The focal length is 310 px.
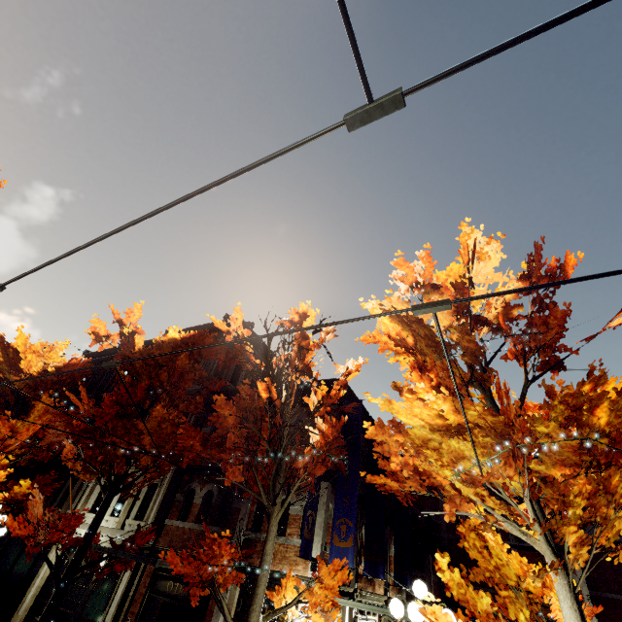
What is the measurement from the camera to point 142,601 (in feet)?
35.4

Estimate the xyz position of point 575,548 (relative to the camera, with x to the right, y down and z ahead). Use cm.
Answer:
(354, 318, 416)

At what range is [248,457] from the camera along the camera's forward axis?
755 cm

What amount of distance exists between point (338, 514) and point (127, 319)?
9527 millimetres

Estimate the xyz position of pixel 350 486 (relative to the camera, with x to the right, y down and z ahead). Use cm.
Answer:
(129, 575, 1019)

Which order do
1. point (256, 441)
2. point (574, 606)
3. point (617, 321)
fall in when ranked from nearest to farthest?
point (574, 606)
point (617, 321)
point (256, 441)

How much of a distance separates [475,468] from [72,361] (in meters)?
18.4

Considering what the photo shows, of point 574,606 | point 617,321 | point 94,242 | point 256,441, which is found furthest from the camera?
point 256,441

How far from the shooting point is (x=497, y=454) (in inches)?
169

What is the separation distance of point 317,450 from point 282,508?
166 centimetres

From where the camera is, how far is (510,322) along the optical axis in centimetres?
702

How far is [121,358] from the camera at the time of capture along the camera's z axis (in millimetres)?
10562

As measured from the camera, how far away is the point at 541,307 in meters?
5.22

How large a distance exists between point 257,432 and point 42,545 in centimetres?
562

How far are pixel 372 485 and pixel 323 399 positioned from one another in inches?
236

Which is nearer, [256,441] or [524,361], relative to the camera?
[524,361]

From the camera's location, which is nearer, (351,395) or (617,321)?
(617,321)

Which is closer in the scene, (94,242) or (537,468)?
(94,242)

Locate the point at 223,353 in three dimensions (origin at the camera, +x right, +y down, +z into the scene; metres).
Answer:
(-3.02, 1.45, 10.68)

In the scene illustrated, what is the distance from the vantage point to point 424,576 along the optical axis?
54.9 feet

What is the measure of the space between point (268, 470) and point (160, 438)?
3447mm

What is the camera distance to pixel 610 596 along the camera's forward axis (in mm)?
17984

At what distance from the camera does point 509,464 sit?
14.7 ft
